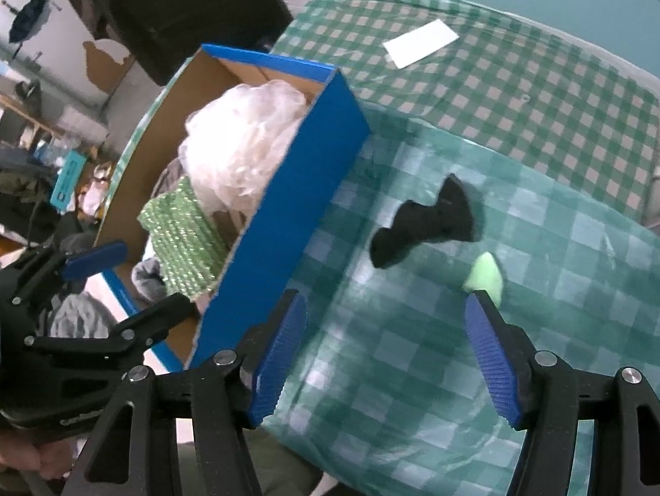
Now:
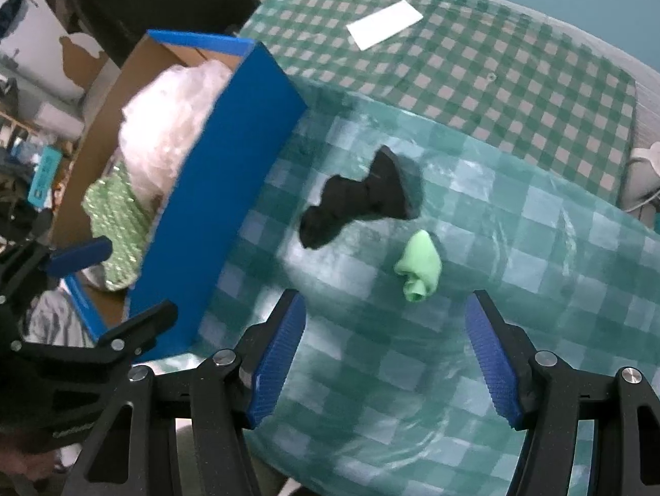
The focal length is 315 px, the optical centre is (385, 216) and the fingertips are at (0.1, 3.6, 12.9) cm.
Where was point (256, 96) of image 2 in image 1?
[331, 121]
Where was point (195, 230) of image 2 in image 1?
[269, 250]
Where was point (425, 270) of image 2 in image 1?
[490, 289]
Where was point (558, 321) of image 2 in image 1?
[598, 333]
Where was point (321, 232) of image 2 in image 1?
[392, 253]
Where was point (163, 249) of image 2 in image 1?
[239, 268]
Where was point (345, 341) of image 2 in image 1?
[411, 354]
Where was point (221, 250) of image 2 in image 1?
[287, 267]
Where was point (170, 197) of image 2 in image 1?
[252, 219]
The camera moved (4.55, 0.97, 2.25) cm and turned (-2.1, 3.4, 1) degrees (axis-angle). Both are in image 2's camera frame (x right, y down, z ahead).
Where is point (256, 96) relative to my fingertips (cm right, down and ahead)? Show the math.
Same point in image 1: (331, 121)
Lens distortion: too large to triangulate
Estimated depth ~ 23.6 cm
Right of the camera ~ -10.9 cm
Down from the camera ~ -10.1 cm
Offset = (right, down, depth) - fingertips = (-10.9, -10.1, 23.6) - (0.1, 3.6, 12.9) = (-11.0, -13.7, 10.7) cm
Between the fingers? no
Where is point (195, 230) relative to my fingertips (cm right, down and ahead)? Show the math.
Same point in image 1: (269, 250)
Lens distortion: too large to triangulate
Estimated depth ~ 23.0 cm
Right of the camera ~ -16.0 cm
Down from the camera ~ 1.2 cm
Offset = (right, down, depth) - fingertips = (-16.0, 1.2, 23.0) - (0.1, 3.6, 12.9) = (-16.1, -2.4, 10.1) cm
Between the fingers? no
